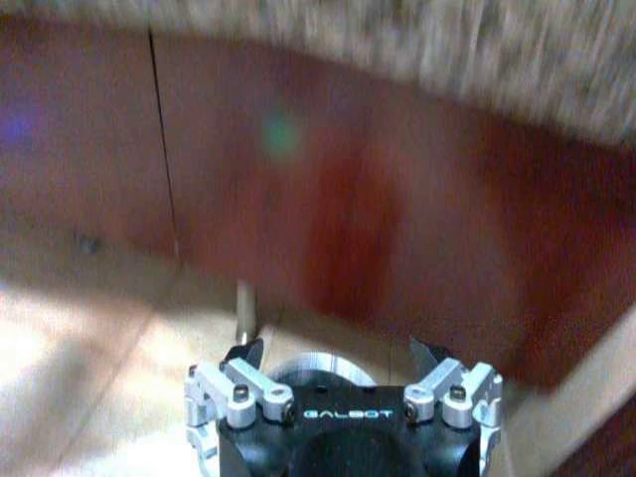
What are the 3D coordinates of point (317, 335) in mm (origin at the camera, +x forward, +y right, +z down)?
(846, -5, 177)

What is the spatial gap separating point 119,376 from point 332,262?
519 millimetres

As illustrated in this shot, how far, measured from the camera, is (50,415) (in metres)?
0.644

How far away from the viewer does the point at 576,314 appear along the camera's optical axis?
0.526 m

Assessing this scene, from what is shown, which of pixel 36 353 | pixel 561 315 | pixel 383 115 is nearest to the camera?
pixel 383 115

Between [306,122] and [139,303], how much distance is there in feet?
2.032

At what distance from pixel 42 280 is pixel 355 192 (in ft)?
2.753

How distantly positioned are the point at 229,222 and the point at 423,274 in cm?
34.8

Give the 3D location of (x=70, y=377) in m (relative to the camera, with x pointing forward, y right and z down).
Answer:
(0.694, -0.535, 0.214)

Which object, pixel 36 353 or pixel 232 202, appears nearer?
pixel 232 202

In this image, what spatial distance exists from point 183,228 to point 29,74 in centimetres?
29.5

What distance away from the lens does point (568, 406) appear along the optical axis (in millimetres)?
597

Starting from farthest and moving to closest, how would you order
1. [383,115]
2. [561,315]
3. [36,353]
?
[36,353], [561,315], [383,115]

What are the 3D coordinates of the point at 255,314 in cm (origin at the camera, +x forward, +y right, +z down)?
(78.2, -15.3, 12.6)

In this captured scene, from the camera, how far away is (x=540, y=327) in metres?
0.555

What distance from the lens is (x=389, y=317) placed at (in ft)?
2.002

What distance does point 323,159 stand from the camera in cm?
48.9

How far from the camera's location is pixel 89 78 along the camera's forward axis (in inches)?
19.97

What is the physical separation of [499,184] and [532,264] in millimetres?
127

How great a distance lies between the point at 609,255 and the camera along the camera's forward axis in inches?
18.46

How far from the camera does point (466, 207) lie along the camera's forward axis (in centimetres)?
47.9

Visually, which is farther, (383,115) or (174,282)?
(174,282)
